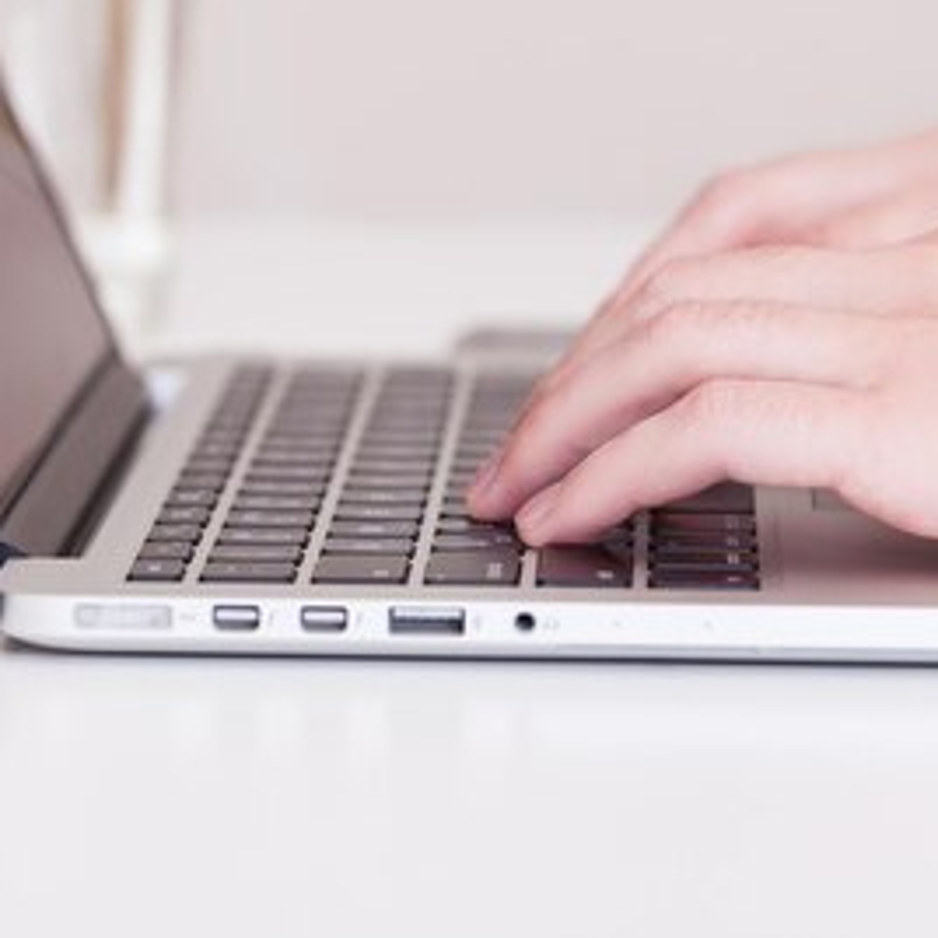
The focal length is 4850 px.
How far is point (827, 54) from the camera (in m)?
1.497
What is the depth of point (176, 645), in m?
0.766
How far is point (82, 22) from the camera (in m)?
1.131
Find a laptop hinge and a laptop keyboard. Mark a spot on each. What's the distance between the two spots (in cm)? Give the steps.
Laptop hinge: pixel (68, 477), depth ≈ 85.8 cm
Laptop keyboard: pixel (404, 498), depth ≈ 84.1 cm
Difference across the image ≈ 6.1 cm
Depth difference = 85.8 − 84.1 = 1.7 cm
Straight-line distance = √(difference across the image² + depth difference²) = √(6.1² + 1.7²) = 6.3 cm
